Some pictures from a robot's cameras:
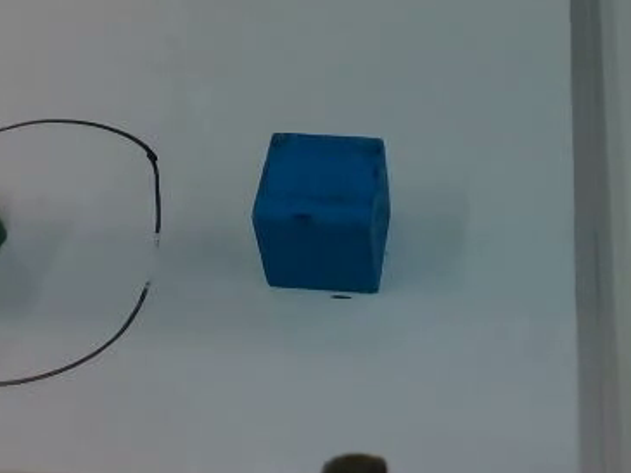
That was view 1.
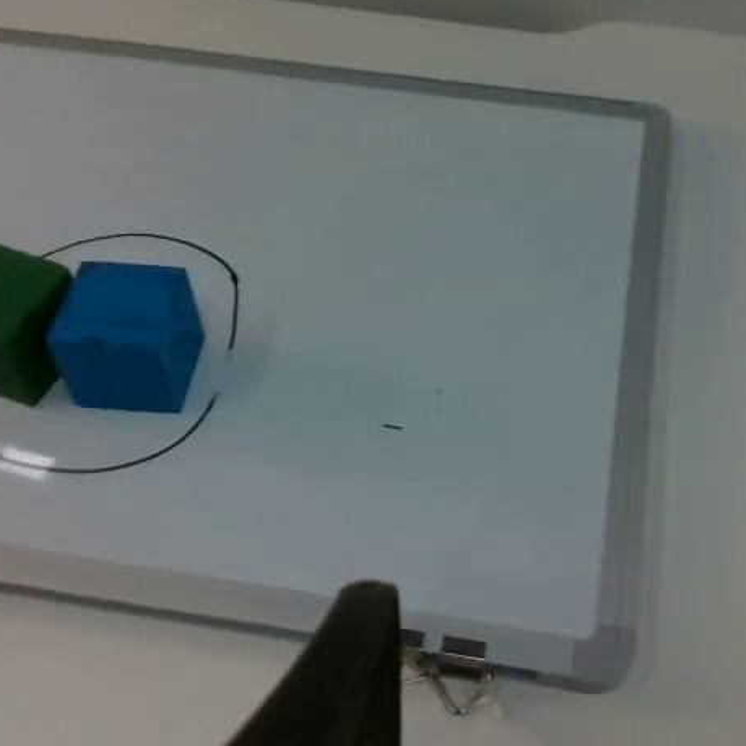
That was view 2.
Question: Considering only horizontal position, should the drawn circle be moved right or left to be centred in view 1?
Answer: right

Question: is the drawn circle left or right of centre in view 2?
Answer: left

